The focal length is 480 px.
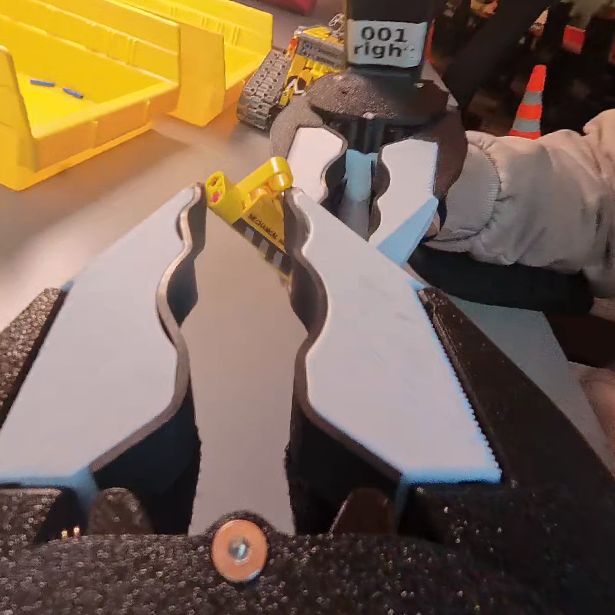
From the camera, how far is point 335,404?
0.251 feet

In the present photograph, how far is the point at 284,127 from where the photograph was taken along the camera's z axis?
23.7cm

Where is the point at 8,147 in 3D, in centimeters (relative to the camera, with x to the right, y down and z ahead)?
(-19.8, -10.6, 28.6)

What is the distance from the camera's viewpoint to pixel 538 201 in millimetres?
380

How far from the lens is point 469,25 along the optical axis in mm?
4504

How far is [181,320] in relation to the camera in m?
0.10

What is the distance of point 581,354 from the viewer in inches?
17.77

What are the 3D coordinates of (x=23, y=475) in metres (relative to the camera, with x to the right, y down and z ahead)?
(-0.038, 0.021, 0.063)

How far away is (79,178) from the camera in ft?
1.15

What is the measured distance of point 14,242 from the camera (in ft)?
0.91

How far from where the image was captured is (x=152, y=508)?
19.8 cm
